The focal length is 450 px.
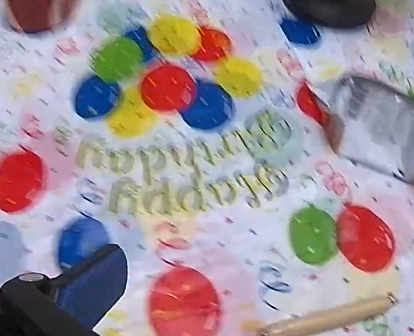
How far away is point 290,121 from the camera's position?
34.1cm

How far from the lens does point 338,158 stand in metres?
0.32

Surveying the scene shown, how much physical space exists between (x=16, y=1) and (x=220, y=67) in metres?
0.19

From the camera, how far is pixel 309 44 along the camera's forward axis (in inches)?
15.39

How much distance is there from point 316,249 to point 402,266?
60mm

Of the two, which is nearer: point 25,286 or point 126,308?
point 25,286

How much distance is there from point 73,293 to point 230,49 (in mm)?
308

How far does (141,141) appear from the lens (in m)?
0.33

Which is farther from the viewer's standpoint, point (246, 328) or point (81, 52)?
point (81, 52)

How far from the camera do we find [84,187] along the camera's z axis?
0.31 m

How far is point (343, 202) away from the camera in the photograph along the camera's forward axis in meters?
0.30

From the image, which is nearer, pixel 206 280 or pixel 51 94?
pixel 206 280

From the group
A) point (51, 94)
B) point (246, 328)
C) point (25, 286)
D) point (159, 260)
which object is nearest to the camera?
point (25, 286)

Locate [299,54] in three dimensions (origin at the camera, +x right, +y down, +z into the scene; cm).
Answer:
(8.0, -9.9, 38.2)

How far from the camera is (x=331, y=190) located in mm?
310

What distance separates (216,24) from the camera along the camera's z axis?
1.318 ft

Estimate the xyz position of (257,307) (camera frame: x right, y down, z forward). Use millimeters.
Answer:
(29, 85, 266)

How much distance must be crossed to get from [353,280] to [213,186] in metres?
0.11

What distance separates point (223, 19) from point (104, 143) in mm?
168

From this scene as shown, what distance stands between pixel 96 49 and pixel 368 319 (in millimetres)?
301

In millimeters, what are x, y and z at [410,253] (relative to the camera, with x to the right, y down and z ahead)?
(137, 60, 284)

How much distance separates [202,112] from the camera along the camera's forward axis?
1.135ft

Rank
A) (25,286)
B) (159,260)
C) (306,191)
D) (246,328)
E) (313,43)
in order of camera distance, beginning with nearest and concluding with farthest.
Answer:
(25,286) → (246,328) → (159,260) → (306,191) → (313,43)
